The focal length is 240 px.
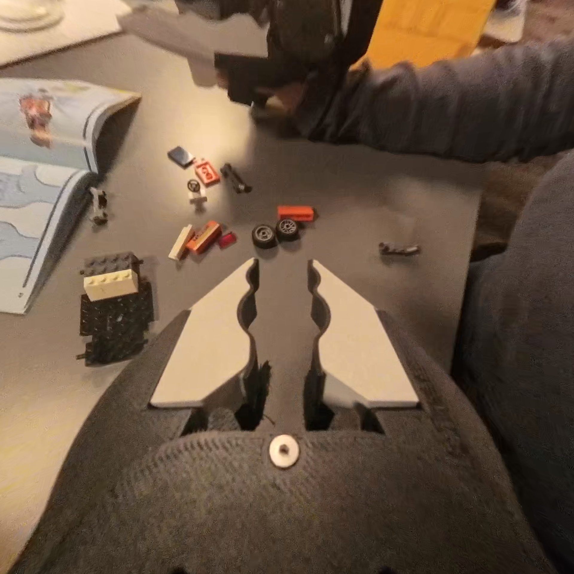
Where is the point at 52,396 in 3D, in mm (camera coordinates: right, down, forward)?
(-154, 72, 159)

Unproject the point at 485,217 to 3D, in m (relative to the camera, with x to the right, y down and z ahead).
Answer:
(0.965, -0.337, 1.173)

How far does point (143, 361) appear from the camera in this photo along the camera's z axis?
74 millimetres

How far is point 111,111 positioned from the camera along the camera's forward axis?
0.760ft

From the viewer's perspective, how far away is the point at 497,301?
7.74 inches

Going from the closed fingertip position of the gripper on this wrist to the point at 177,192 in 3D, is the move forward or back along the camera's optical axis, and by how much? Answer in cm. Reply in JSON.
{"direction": "forward", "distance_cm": 7.9}

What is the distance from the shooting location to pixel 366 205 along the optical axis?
24.6 centimetres

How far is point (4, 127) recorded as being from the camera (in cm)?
20.8

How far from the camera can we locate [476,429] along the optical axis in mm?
58

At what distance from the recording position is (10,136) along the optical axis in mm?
210

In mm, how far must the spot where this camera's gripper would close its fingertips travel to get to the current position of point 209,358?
89

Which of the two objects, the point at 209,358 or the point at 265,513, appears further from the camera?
the point at 209,358

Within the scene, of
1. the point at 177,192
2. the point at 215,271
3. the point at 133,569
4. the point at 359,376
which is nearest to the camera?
the point at 133,569

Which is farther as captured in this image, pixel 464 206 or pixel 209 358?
pixel 464 206

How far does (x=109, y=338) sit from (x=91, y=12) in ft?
1.49

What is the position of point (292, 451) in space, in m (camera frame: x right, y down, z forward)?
(0.001, 0.035, 0.052)

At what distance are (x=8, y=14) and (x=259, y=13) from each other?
0.34 metres

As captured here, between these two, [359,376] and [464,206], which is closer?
[359,376]

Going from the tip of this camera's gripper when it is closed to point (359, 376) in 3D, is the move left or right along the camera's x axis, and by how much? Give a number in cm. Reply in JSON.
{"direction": "right", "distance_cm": 2.1}

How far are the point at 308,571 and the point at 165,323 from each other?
176 mm

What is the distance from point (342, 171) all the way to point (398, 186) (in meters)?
0.06

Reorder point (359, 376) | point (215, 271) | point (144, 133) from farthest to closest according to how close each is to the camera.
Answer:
point (144, 133), point (215, 271), point (359, 376)

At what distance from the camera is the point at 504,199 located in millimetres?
1231

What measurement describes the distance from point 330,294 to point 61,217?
0.747 feet

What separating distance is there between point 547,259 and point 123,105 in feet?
1.29

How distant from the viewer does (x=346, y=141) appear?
0.28 meters

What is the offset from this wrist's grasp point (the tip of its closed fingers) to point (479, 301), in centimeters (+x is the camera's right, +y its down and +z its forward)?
(17.1, 2.8, 6.2)
